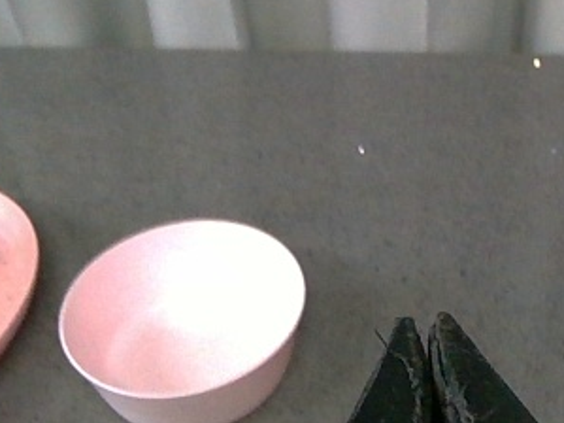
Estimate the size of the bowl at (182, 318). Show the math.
True size ≈ 12.2 cm
Edge pixels: (107, 402), (272, 236)
Apparent size = √((272 − 107)² + (402 − 236)²) = 234 px
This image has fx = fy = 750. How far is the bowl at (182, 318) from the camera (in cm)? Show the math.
Depth = focal length × true size ÷ apparent size = 750 × 12.2 ÷ 234 = 39.1 cm
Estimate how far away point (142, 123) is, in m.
0.617
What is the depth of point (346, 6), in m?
0.712
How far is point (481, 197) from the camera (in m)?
0.527
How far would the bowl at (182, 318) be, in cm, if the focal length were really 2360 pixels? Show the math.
Depth = focal length × true size ÷ apparent size = 2360 × 12.2 ÷ 234 = 123.0 cm
